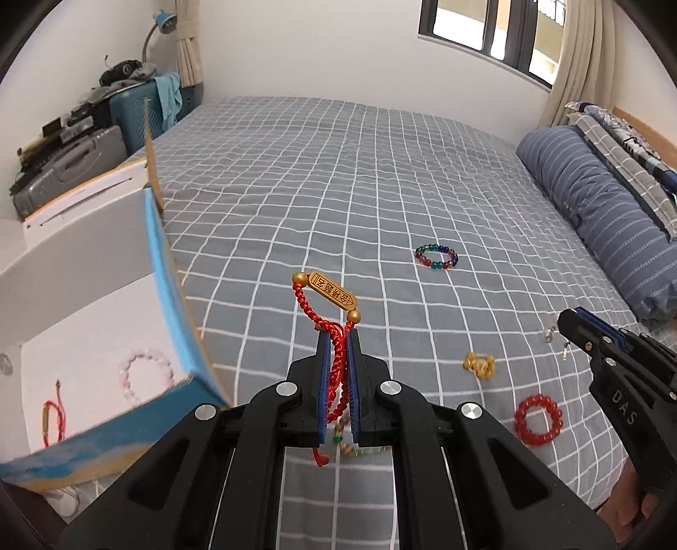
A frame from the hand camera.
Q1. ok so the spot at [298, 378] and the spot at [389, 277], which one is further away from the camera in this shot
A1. the spot at [389, 277]

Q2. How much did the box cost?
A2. Can't tell from the photo.

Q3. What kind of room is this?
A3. It looks like a bedroom.

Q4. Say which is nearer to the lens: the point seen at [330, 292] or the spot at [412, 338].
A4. the point seen at [330, 292]

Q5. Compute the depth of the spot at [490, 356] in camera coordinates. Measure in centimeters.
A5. around 24.4 cm

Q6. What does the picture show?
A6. A black gripper holds a red braided bracelet with a gold-coloured bar above a bed, with other bracelets and an open box nearby.

